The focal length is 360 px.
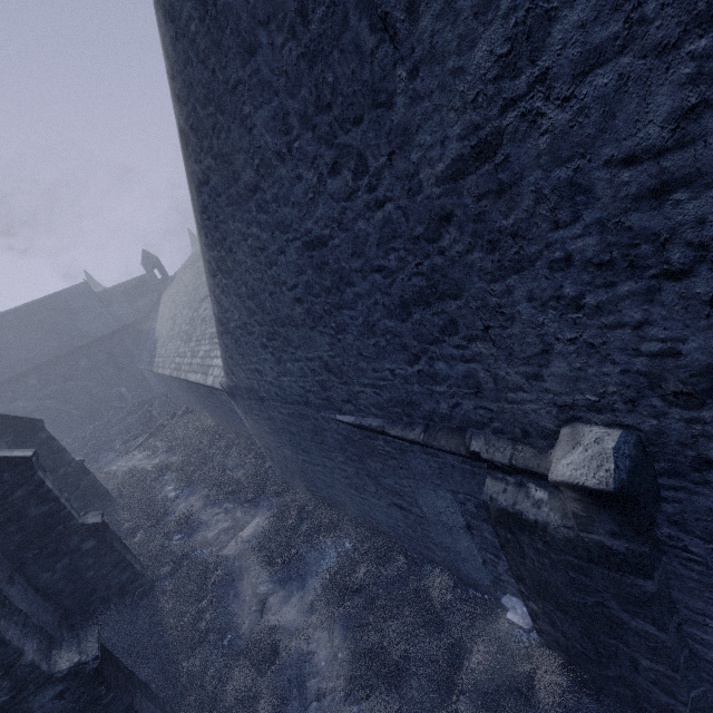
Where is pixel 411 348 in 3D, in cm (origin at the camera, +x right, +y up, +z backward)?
(51, 8, -328)

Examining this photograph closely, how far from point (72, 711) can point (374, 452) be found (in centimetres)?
421

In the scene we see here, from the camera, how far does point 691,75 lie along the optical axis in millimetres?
1252

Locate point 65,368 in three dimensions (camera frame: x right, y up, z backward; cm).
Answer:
(-2932, -118, -3588)

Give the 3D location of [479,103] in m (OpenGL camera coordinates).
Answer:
(0.63, 1.29, -1.82)

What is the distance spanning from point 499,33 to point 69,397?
41221 mm

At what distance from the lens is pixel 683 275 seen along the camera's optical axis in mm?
1549

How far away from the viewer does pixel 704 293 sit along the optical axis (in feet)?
5.00

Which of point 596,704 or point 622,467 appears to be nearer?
point 622,467

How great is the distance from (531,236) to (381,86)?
1307 mm

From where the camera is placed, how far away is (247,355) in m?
6.30

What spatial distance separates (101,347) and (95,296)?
627cm

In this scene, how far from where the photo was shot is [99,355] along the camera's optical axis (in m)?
37.5

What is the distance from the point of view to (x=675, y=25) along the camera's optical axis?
1222 mm

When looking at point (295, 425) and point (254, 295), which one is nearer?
point (254, 295)

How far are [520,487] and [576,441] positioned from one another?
0.84 metres

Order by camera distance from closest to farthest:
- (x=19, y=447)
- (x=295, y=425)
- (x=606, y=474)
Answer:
(x=606, y=474), (x=295, y=425), (x=19, y=447)

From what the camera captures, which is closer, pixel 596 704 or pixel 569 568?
pixel 569 568

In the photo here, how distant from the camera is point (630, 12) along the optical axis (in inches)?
50.6

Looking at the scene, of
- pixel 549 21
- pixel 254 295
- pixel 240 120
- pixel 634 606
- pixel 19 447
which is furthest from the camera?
pixel 19 447

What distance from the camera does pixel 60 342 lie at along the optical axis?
36062mm

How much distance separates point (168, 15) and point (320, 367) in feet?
12.3

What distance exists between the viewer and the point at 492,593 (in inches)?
183
